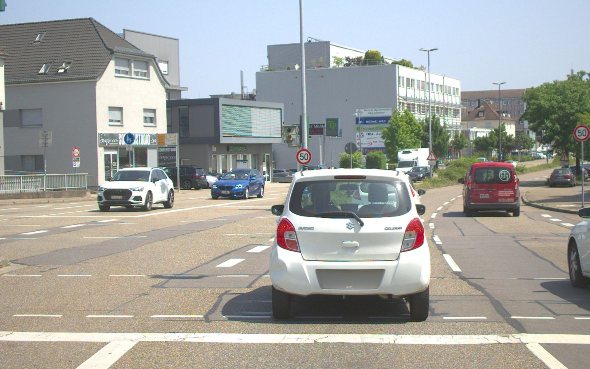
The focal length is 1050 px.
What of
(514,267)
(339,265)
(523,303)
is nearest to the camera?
(339,265)

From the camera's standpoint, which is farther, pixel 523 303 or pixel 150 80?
pixel 150 80

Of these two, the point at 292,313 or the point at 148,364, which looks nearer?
the point at 148,364

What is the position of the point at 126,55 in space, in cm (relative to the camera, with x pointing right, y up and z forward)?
(-1174, 875, 7435)

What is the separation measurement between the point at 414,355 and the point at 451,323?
191 centimetres

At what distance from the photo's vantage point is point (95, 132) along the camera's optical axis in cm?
7224

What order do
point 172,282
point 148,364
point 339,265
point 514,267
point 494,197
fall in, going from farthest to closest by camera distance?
point 494,197, point 514,267, point 172,282, point 339,265, point 148,364

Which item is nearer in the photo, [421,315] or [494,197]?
[421,315]

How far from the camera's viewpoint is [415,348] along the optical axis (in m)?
9.20

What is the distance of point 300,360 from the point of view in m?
8.55

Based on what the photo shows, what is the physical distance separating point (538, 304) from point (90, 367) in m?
6.02

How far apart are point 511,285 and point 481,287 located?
2.10 feet

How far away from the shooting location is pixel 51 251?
19290 millimetres

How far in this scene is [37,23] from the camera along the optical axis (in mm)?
79348

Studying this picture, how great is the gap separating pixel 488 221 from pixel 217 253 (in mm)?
13968

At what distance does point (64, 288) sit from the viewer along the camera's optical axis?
13.6 metres

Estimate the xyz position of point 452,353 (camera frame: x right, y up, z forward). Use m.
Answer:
(1.34, -1.45, 8.88)

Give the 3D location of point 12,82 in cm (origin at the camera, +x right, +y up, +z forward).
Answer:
(-1666, 577, 6249)

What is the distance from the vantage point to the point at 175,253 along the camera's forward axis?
1925 cm

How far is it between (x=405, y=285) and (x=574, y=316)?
92.7 inches

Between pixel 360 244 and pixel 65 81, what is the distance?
215 ft

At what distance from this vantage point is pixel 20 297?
12676 mm

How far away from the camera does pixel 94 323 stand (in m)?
10.4
